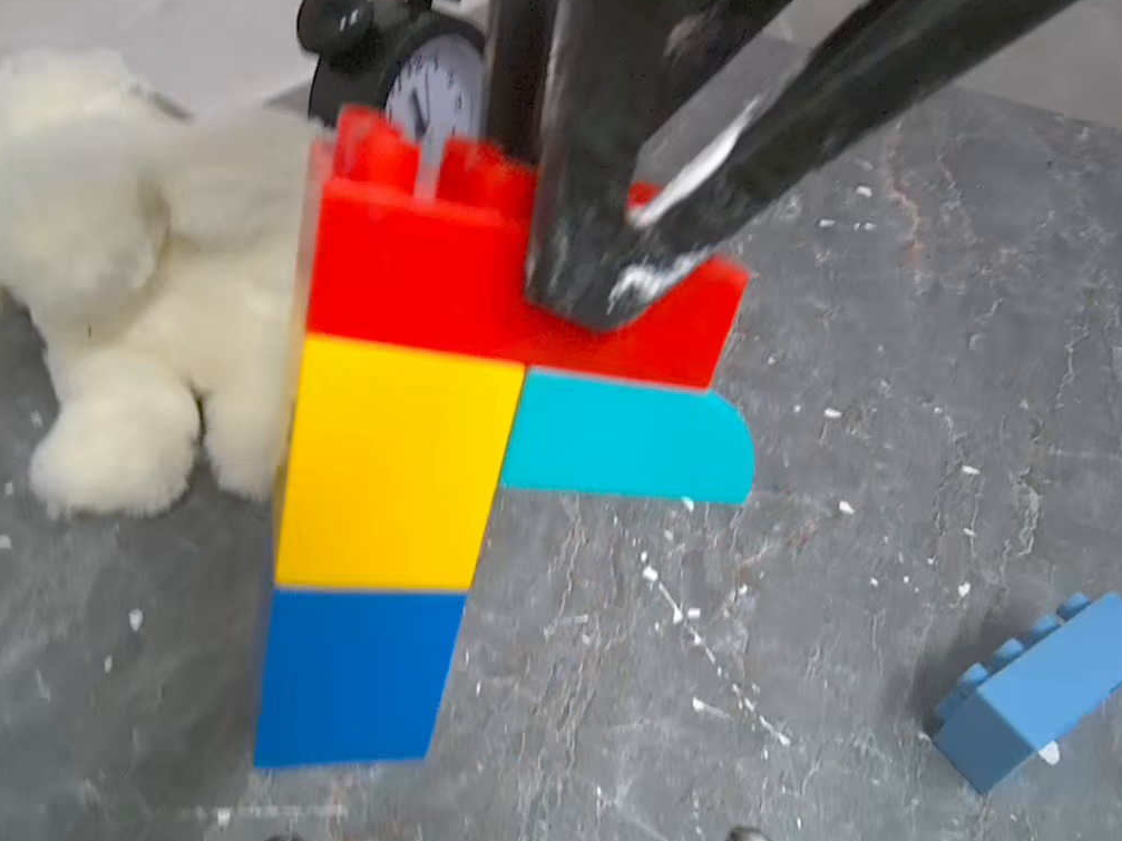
A grasp on the yellow brick located at (403, 416) requires a jaw opening of about 3.0 cm.
The yellow brick located at (403, 416) has a depth from the camera of 10.3 cm.
The camera sees the black alarm clock at a depth of 34.3 cm.
